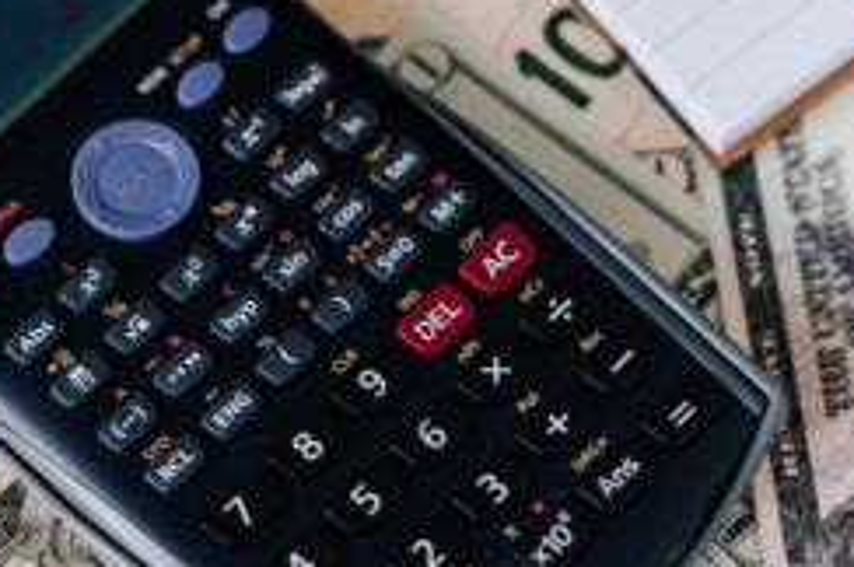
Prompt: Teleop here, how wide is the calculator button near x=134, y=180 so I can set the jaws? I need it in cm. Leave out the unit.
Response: 2.1

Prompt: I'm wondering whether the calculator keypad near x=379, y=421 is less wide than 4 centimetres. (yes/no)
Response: no

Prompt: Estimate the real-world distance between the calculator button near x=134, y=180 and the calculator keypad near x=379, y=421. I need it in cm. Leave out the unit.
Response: 5.5

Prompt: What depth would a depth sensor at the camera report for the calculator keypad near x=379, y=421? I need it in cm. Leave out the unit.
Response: 40.1

